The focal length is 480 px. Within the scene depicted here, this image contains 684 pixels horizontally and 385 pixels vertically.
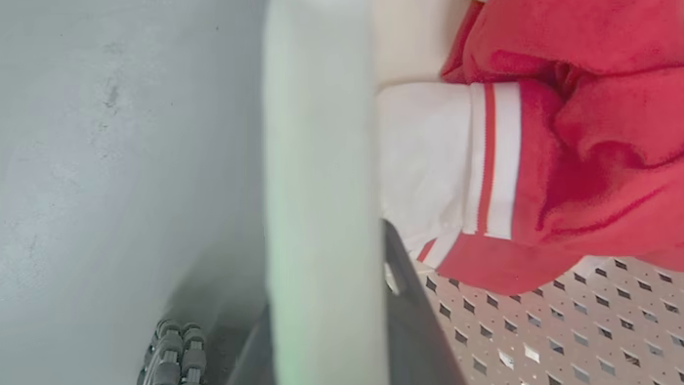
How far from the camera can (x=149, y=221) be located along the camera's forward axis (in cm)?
49.1

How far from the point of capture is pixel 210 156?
1.581 ft

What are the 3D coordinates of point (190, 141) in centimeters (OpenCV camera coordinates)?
(-14.8, -5.0, 47.3)

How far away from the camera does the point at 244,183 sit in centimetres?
49.8

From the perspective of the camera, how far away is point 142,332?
0.52m

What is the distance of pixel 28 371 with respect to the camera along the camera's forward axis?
19.72 inches

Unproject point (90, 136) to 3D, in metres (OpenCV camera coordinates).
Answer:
(-0.231, -0.052, 0.448)

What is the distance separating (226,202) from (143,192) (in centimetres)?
8.0

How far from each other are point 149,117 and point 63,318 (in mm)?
231

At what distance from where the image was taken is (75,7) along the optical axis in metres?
0.41

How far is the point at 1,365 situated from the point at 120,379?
0.12 meters

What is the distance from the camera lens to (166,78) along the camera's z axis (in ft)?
1.47

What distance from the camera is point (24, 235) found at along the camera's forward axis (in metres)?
0.46

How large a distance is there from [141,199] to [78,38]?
156 mm

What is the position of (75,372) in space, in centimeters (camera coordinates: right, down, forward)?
(-28.2, 19.1, 50.7)

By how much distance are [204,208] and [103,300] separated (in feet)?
0.47

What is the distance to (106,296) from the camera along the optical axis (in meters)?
0.50
